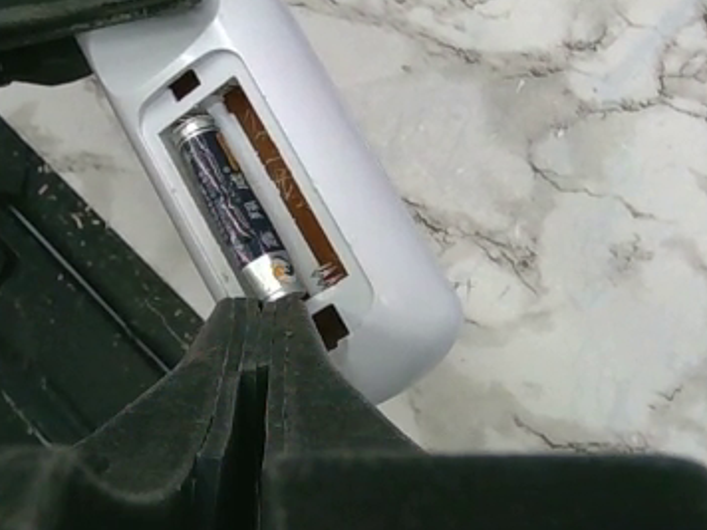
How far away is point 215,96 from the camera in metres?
0.154

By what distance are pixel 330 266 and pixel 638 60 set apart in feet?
0.793

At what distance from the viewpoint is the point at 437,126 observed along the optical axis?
352 mm

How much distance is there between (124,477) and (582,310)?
0.918 feet

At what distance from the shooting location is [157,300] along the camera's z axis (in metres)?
0.370

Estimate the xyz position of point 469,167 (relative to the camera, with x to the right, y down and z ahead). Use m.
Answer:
(0.051, -0.043, 0.346)

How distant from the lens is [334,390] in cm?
9.8

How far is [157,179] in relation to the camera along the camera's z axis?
0.159 meters

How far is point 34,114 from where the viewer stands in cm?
40.1

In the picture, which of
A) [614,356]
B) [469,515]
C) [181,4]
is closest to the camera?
[469,515]

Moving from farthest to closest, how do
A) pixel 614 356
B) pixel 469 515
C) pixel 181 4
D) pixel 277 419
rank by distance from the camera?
1. pixel 614 356
2. pixel 181 4
3. pixel 277 419
4. pixel 469 515

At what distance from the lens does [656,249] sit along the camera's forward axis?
1.060 ft

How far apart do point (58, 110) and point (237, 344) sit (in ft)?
1.083

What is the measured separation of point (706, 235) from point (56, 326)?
296mm

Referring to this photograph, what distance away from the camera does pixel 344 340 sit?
149mm

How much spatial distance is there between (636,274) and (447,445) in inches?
4.05

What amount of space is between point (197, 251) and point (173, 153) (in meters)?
0.021

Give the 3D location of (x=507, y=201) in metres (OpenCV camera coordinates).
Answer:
(0.065, -0.028, 0.339)

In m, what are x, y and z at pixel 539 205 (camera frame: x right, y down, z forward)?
(0.078, -0.026, 0.336)

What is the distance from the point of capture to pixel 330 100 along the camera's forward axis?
0.505ft

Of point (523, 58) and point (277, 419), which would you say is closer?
point (277, 419)

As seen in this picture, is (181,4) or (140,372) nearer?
(181,4)

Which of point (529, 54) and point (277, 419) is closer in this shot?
point (277, 419)
